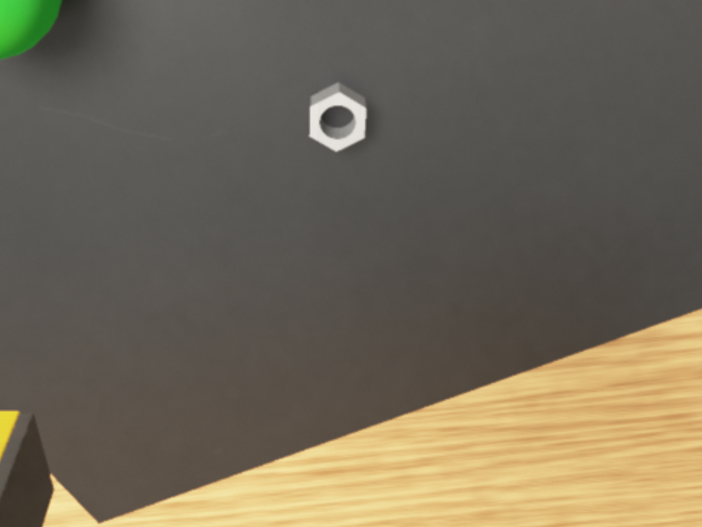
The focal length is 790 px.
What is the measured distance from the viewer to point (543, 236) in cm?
26.2

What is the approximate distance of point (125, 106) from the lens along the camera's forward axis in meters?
0.233

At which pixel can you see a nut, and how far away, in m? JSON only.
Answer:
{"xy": [337, 134], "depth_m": 0.235}

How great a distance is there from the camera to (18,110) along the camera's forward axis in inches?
9.17

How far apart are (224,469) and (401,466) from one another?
7.1cm

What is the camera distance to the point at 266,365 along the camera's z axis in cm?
28.9

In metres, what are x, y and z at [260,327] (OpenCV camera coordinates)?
(-0.032, 0.023, 0.280)

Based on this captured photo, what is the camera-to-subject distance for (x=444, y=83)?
0.232m

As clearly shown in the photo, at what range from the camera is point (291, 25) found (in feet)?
0.727

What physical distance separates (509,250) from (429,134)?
0.167 ft

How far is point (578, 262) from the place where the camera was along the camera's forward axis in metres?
0.268

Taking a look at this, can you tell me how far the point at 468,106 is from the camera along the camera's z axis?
236 mm

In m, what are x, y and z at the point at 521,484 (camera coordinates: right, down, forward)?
(0.069, 0.089, 0.327)

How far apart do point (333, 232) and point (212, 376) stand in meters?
0.076
